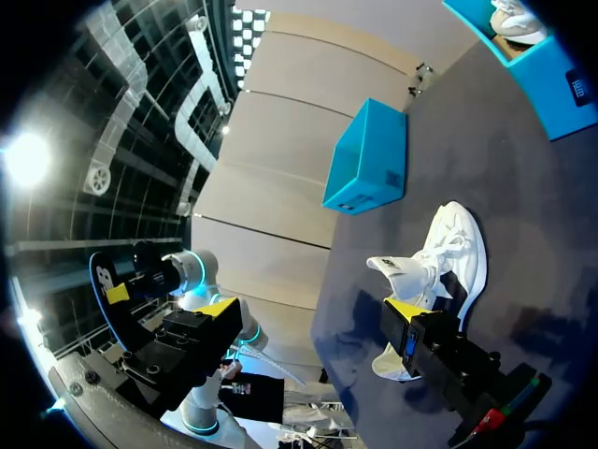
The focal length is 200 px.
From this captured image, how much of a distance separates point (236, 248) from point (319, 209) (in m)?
0.875

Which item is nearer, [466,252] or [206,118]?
[466,252]

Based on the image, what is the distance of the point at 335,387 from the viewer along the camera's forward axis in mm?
508

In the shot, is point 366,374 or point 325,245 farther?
point 325,245

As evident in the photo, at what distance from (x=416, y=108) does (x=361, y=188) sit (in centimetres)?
32.7

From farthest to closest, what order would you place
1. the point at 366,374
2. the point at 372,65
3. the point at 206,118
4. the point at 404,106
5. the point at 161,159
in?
the point at 206,118, the point at 161,159, the point at 404,106, the point at 372,65, the point at 366,374

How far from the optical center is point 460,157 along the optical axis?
0.940ft

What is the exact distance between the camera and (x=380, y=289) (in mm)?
481

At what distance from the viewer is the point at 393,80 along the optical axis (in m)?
1.620

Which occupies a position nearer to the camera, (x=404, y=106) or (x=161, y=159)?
(x=404, y=106)

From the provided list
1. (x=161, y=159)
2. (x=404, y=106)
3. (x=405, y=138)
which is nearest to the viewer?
(x=405, y=138)

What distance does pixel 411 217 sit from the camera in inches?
16.87

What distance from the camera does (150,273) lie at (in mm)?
254

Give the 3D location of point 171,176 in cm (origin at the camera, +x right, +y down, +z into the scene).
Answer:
(-375.0, -142.9, 412.6)

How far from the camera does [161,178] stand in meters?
3.687

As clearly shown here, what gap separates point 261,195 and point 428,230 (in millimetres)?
1658

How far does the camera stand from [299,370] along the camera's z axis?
1.919 meters

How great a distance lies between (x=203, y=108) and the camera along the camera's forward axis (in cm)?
398.5

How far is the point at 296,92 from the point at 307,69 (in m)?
0.301

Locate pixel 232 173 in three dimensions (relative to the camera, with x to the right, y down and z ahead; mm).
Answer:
(-803, -566, 1805)

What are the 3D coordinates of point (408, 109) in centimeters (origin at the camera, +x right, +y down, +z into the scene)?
(31.6, -39.2, 50.0)

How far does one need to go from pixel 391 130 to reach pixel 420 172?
0.552 feet

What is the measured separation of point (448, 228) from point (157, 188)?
18.178ft
